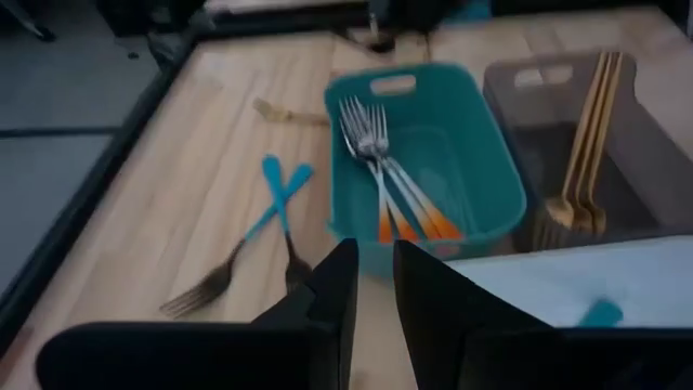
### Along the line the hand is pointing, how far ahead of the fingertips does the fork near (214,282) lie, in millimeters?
179 millimeters

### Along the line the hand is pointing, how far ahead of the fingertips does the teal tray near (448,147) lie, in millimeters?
285 millimeters

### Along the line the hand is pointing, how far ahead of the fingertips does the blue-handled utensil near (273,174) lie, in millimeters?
282 millimeters

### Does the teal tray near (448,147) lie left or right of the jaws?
Right

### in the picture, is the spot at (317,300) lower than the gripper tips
Yes

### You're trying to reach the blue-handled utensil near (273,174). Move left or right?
Left

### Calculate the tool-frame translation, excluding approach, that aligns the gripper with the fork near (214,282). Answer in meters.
0.134 meters to the left; 0.127 meters down

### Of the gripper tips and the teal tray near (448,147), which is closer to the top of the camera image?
The teal tray near (448,147)

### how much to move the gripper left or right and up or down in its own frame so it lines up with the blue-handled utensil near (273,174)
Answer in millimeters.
96 millimeters to the left; 54 millimeters down

